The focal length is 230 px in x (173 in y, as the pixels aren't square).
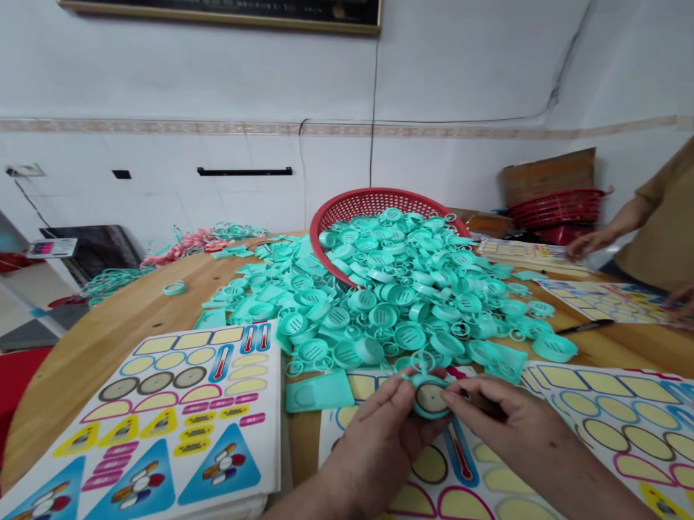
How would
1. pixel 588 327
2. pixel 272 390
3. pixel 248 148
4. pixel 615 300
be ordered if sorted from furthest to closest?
pixel 248 148 → pixel 615 300 → pixel 588 327 → pixel 272 390

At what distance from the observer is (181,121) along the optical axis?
1257mm

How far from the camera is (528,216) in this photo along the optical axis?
1.605 meters

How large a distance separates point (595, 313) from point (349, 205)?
641 millimetres

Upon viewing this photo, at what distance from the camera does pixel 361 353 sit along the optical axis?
1.042 feet

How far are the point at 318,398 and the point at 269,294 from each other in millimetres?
300

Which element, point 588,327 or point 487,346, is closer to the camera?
point 487,346

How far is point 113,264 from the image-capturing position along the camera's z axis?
5.115 feet

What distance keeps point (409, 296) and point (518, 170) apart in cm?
163.0

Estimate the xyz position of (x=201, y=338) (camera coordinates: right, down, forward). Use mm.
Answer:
(-238, 170, 363)

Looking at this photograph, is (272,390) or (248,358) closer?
(272,390)

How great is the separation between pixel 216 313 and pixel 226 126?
1.473 m

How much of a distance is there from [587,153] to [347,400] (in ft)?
6.721

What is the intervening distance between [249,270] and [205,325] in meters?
0.263

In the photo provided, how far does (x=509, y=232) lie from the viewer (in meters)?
1.798

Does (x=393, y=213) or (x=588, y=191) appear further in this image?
(x=588, y=191)

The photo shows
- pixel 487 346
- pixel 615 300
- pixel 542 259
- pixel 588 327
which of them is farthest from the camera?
pixel 542 259

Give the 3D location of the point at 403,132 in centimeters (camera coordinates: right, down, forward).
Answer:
(34.7, -104.5, 144.2)

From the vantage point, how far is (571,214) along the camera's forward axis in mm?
1459

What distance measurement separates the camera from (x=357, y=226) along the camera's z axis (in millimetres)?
552

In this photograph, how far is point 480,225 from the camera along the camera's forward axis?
1.465 m

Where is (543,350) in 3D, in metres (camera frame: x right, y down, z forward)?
(0.319, 0.196, 0.364)

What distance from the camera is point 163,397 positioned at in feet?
0.855
